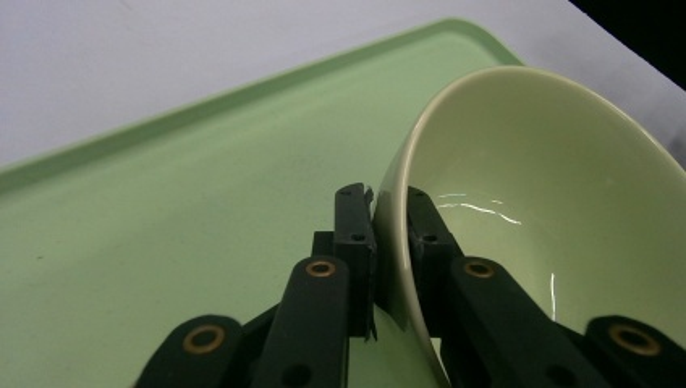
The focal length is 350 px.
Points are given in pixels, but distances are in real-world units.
Question: How long would a straight line from pixel <571, 269> to pixel <372, 238> be?
Answer: around 13.5cm

Question: Compute the depth of pixel <44, 141> in camera coordinates.
Answer: around 15.3cm

Question: Pixel <413, 275> is how far from the camera?
Answer: around 7.7cm

Question: what is distance of pixel <372, 238> to the camera
Answer: around 8.0cm

